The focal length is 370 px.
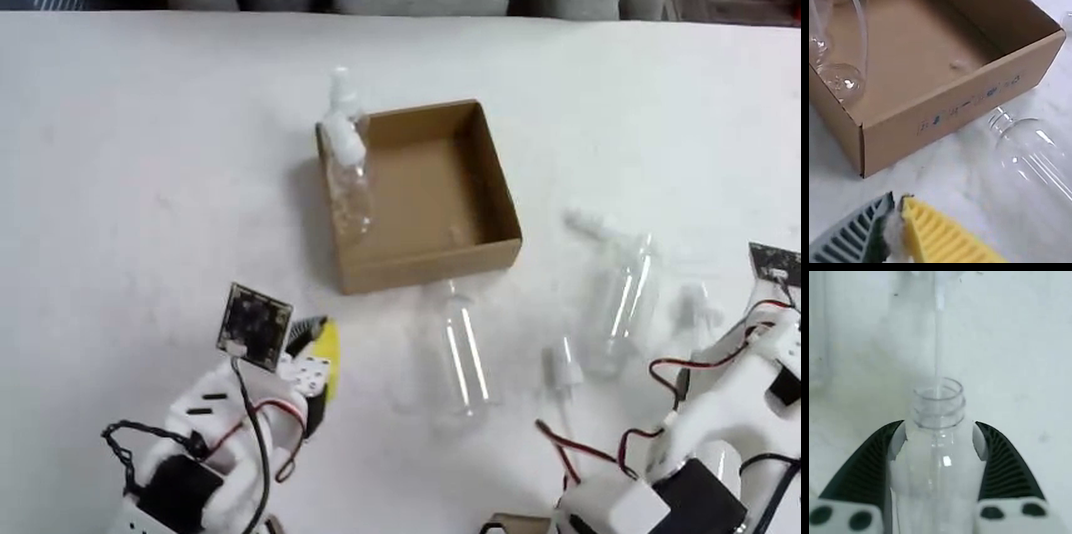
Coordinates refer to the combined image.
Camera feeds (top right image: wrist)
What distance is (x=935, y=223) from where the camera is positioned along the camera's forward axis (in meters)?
0.113

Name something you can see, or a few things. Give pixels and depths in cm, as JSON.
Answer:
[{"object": "cardboard box", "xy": [963, 104], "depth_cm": 23.5}]

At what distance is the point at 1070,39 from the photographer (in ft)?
1.119

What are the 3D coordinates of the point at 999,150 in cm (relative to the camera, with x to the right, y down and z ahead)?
(4.0, 1.3, 25.6)

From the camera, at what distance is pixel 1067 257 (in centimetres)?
22.0

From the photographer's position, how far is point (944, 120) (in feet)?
0.769

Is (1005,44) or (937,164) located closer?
(937,164)

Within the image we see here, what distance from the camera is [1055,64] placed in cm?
31.9

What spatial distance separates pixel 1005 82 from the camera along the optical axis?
253 millimetres

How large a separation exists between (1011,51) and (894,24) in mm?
100

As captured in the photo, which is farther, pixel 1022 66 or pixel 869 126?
pixel 1022 66

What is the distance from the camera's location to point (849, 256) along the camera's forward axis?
0.095 metres

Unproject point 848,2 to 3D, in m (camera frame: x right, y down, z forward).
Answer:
(-0.049, -0.069, 0.198)

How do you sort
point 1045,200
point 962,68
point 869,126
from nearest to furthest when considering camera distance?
point 869,126, point 1045,200, point 962,68

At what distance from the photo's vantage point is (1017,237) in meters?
0.222

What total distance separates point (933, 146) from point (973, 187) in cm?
3.9

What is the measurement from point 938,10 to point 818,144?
0.554 feet

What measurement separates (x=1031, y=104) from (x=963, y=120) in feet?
0.202
